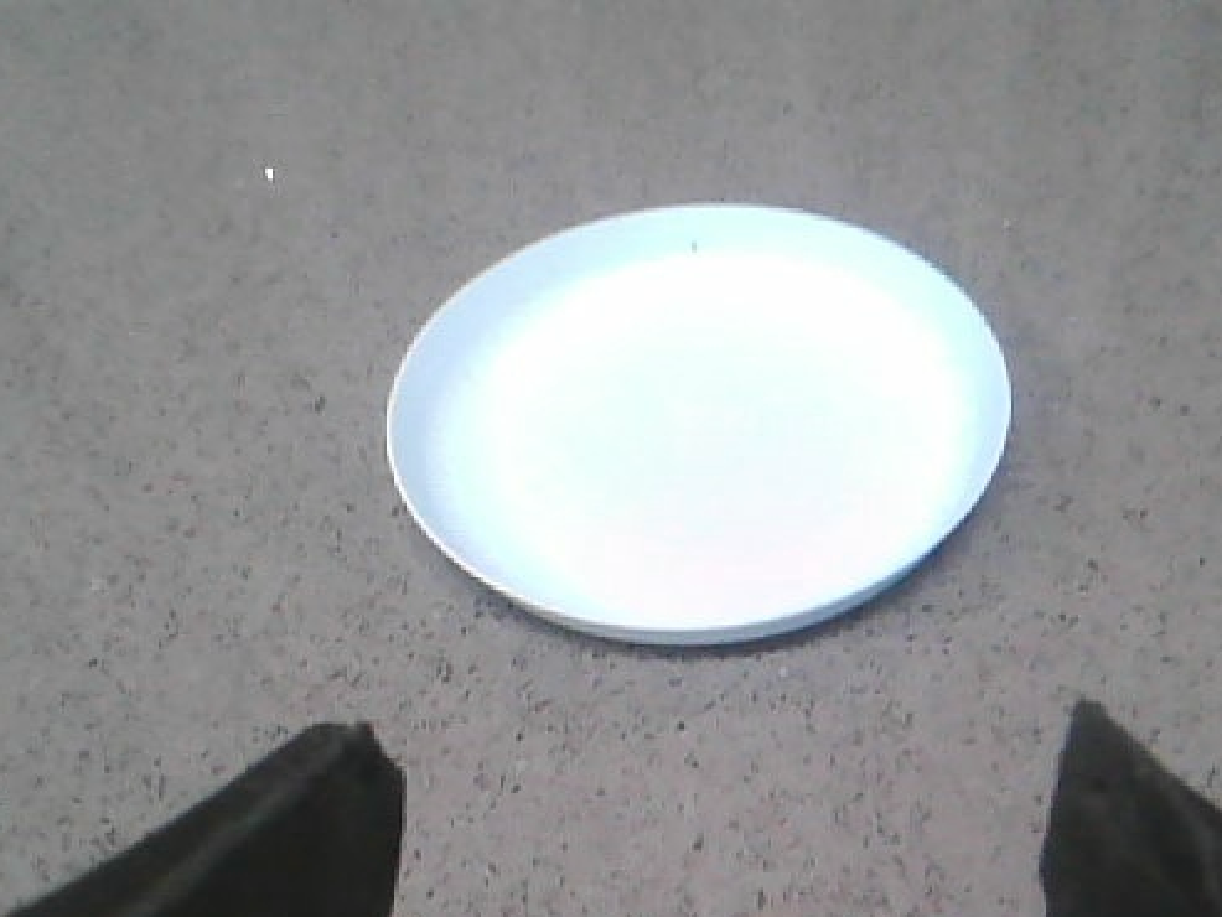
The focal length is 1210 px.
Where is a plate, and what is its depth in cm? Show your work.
Position in the image: (687, 422)
Edge pixels: (387, 425), (1007, 425)
Apparent size = 1007 − 387 = 620 px
Actual size ≈ 18.2 cm
Distance = focal length × actual size ÷ apparent size = 1210 × 18.2 ÷ 620 = 35.5 cm
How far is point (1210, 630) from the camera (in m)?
0.321
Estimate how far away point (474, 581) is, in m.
0.347
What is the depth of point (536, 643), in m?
0.331
